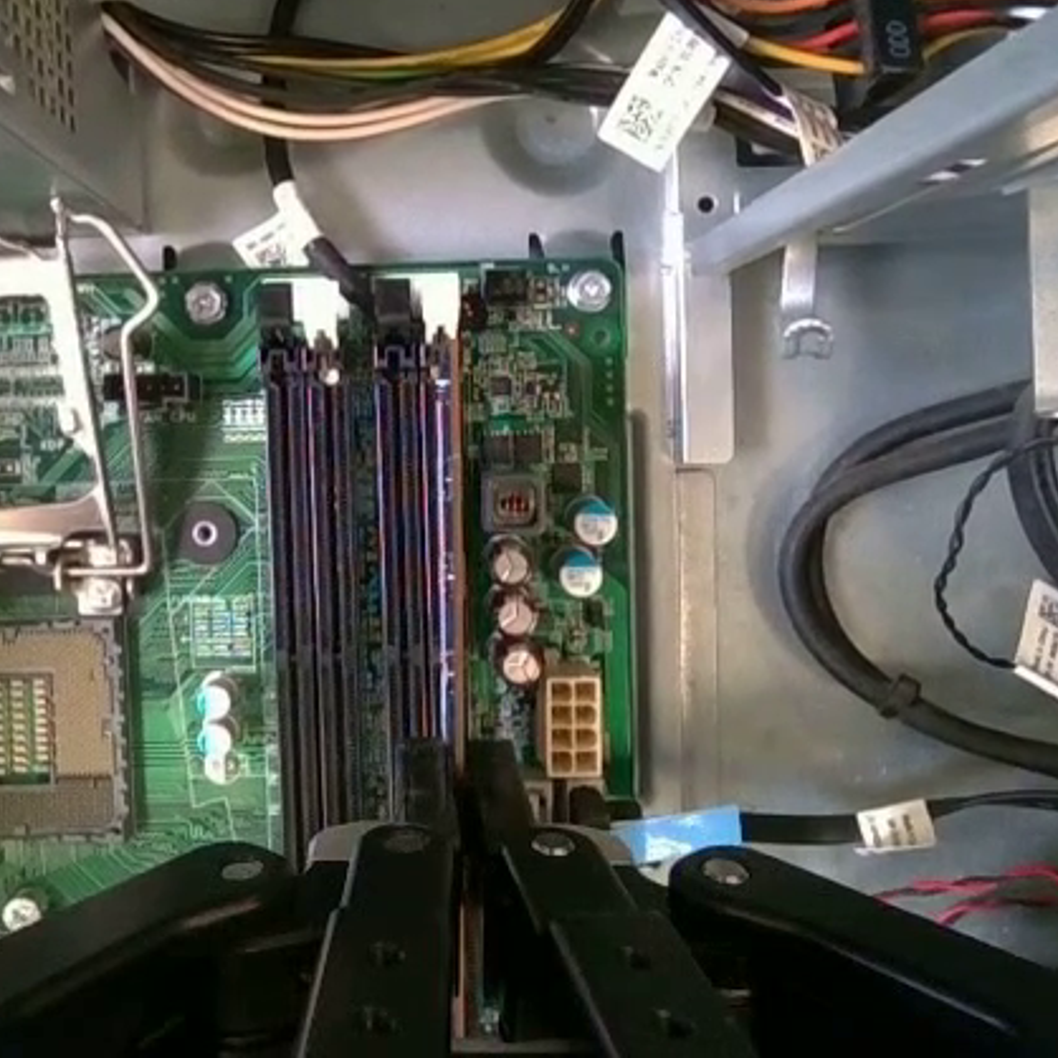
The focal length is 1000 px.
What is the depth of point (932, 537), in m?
0.204
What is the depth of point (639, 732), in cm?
20.0
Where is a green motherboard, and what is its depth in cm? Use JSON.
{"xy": [186, 679], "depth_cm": 19.2}
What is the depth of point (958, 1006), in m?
0.081
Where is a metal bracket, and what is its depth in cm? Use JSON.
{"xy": [920, 125], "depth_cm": 10.4}
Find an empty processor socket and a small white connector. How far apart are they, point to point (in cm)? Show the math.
Empty processor socket: at (24, 717), depth ≈ 19.1 cm
Small white connector: at (568, 732), depth ≈ 18.1 cm
Difference across the image ≈ 10.3 cm
Depth difference = 19.1 − 18.1 = 1.0 cm
Straight-line distance = √(difference across the image² + depth difference²) = √(10.3² + 1.0²) = 10.3 cm
